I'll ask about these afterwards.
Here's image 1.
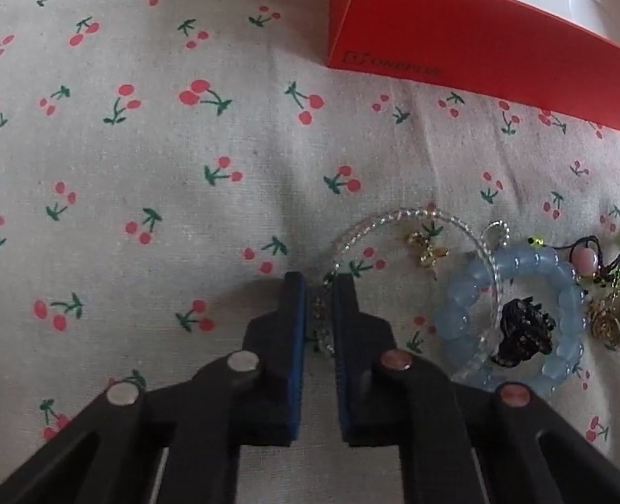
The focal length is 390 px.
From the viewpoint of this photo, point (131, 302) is 111 mm away.
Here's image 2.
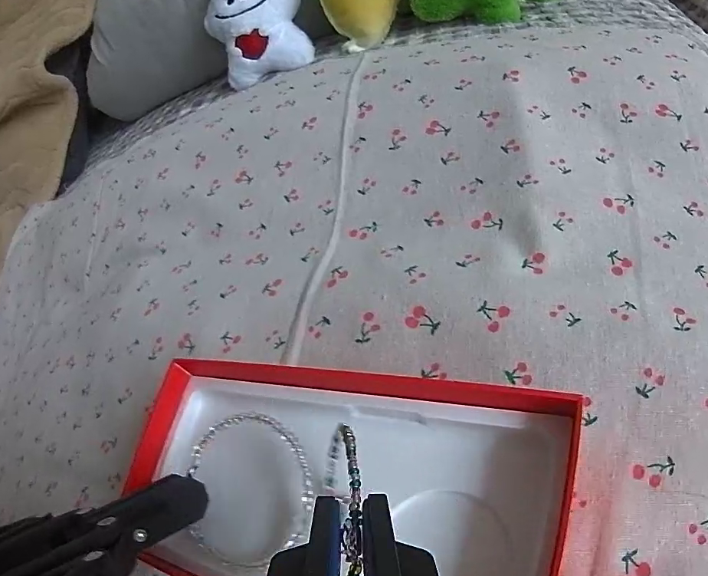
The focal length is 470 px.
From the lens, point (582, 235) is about 232 mm away.
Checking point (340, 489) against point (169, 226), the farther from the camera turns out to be point (169, 226).
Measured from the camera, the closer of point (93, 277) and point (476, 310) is point (476, 310).
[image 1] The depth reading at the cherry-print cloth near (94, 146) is 114 mm.
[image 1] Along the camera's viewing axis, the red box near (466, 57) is 122 mm out.
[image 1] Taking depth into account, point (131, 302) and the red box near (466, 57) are 144 mm apart.
